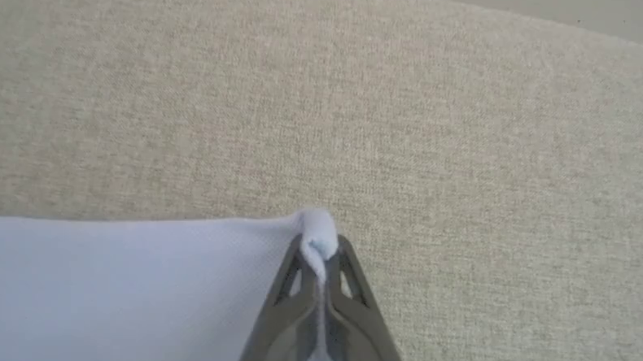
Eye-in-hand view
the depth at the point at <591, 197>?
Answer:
16.0 centimetres
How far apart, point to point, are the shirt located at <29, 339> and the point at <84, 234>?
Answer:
3.3 centimetres
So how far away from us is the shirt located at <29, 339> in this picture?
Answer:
10.8 centimetres
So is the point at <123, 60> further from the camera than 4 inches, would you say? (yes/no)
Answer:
yes
